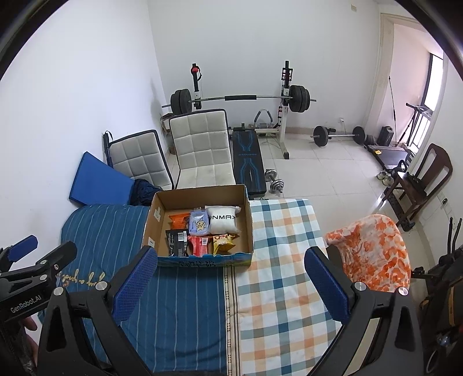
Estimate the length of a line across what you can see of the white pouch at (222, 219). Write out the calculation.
Physical span ≈ 9.7 cm
Endpoints: (222, 205), (222, 233)
Apparent span = 233 - 205 = 28 px
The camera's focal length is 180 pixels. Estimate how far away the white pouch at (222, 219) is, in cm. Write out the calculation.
Distance from the camera = focal length × physical span / apparent span = 180 × 9.7 / 28 = 62.4 cm
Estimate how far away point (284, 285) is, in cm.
48.2
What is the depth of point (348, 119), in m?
2.084
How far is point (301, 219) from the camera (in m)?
0.630
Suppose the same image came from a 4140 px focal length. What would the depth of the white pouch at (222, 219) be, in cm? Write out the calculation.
Distance from the camera = focal length × physical span / apparent span = 4140 × 9.7 / 28 = 1434.2 cm
